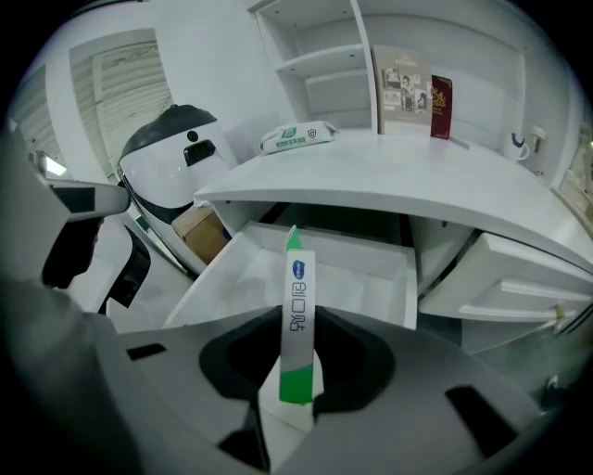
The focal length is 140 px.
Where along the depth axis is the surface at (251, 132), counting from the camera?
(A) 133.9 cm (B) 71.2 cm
B
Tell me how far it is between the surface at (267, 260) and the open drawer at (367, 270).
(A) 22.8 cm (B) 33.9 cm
A
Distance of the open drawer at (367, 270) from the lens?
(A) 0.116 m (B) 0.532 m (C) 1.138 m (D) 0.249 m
D
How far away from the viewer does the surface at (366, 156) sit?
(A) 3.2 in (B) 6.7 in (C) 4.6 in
B
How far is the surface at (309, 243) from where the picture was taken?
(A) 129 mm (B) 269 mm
B
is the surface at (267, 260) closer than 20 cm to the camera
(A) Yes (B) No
B
